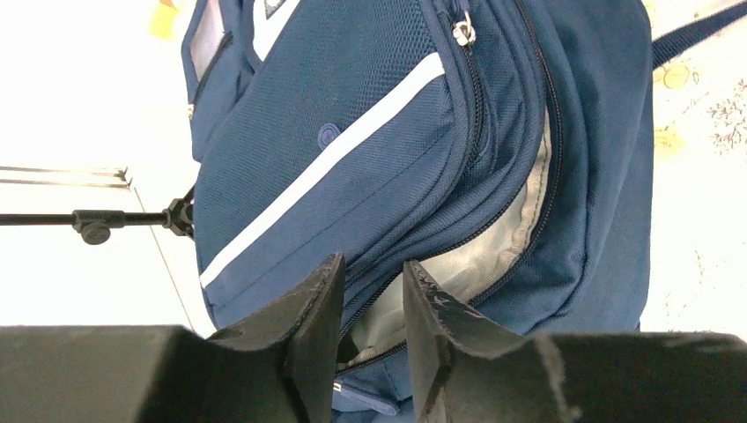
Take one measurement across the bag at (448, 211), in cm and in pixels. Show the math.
Actual size ≈ 28.1 cm
Edge pixels: (194, 211), (650, 211)
Size in pixels = 650 − 194 = 456 px
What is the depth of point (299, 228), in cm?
19.4
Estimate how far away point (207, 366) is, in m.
0.038
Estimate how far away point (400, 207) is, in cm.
14.6
